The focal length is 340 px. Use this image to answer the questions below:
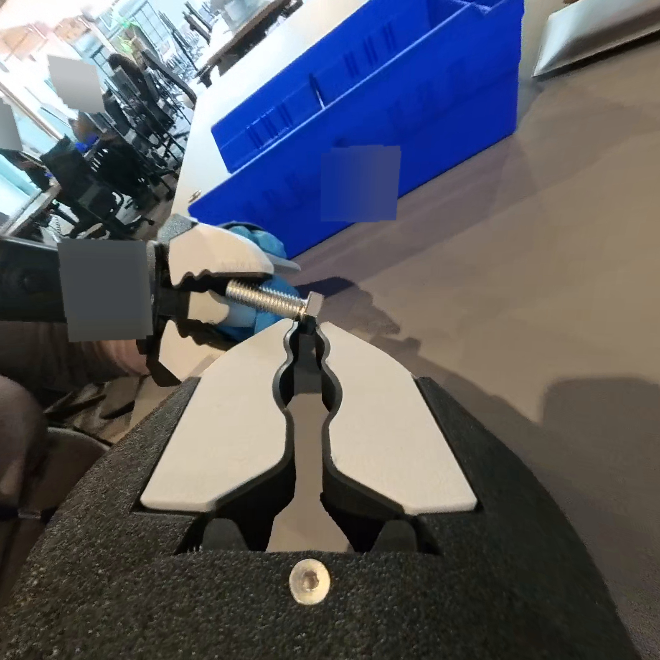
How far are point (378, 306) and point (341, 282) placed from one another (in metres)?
0.052

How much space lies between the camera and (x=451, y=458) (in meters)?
0.072

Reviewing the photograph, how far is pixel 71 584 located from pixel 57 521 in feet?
0.042

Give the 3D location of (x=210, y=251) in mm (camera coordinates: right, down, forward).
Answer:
(-52, -33, 142)

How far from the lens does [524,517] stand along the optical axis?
0.061 metres

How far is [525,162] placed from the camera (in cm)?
27.8

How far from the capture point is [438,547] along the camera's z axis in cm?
5.5

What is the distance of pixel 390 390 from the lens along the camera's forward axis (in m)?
0.090

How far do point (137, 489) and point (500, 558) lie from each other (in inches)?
2.59

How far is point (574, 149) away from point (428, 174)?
10.4 centimetres

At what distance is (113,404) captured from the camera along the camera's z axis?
47.9 cm

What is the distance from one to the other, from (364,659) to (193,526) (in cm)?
3.4

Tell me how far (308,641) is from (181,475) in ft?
0.124

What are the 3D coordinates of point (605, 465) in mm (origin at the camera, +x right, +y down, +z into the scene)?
(115, 58, 147)

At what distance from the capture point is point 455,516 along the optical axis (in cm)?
6.1

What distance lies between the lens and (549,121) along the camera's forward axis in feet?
0.961

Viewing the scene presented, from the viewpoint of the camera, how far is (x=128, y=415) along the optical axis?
472 millimetres

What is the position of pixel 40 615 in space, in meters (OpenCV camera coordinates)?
(-0.042, 0.041, 0.043)
